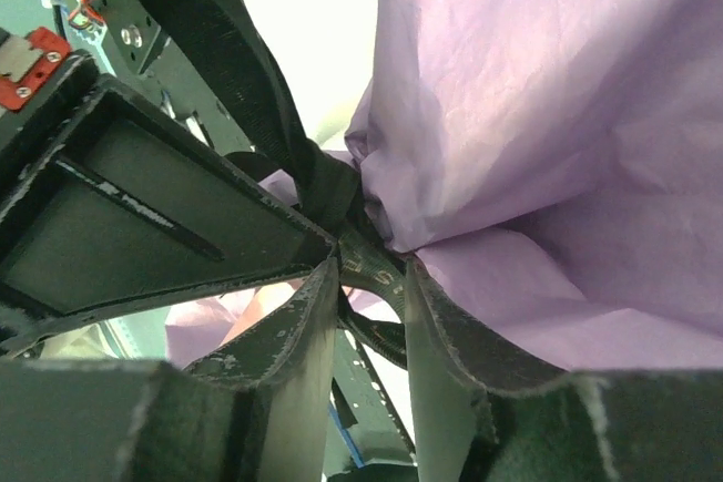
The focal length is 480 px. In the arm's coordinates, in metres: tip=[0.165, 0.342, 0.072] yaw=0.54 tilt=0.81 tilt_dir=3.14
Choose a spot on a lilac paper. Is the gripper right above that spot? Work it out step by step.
Lilac paper: at (522, 122)
Where the gripper would land: (382, 262)
Gap right in the image ≈ 0.041 m
Gap up in the image ≈ 0.056 m
Image right, in the arm's axes = (cos(yaw), sin(yaw)) = (cos(0.54), sin(0.54)) = (0.858, 0.514)
Image up, in the arm's axes = (-sin(yaw), cos(yaw)) = (-0.514, 0.858)
Move = gap right × image right + gap up × image up = 0.041 × (0.858, 0.514) + 0.056 × (-0.514, 0.858) = (0.006, 0.069) m
New position = tip + move = (0.165, 0.342) + (0.006, 0.069) = (0.171, 0.411) m
Distance to move = √(0.006² + 0.069²) = 0.069 m
Lined up (within 0.02 m)? 0.069 ≥ 0.02, so no
